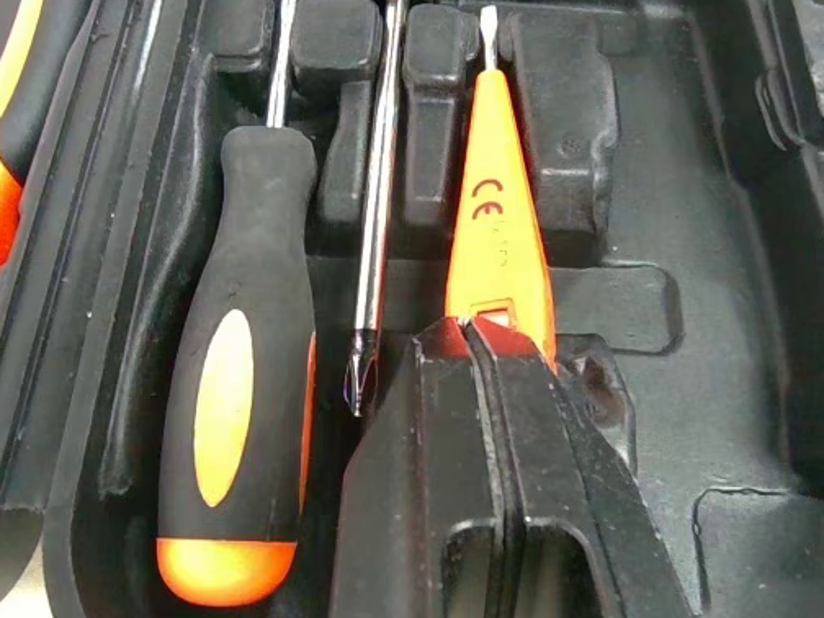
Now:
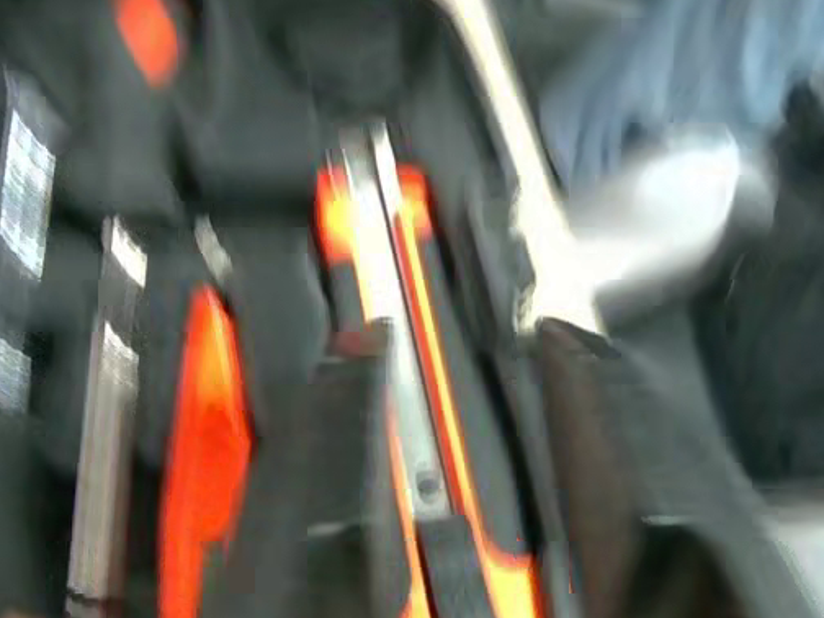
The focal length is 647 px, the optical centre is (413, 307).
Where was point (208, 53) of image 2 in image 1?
out of view
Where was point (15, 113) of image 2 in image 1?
out of view
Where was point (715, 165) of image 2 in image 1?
out of view
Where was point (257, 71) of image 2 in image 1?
out of view
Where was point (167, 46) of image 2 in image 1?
out of view
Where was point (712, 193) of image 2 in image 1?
out of view
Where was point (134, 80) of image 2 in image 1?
out of view
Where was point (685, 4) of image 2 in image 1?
out of view
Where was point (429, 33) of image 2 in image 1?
out of view
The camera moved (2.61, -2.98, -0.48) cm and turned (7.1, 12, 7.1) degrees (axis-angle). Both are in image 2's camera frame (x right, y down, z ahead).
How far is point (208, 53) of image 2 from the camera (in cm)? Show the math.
In image 1: out of view, so can't triangulate
Estimated depth: about 17.8 cm
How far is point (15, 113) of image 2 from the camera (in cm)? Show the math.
In image 1: out of view, so can't triangulate
Estimated depth: about 16.0 cm
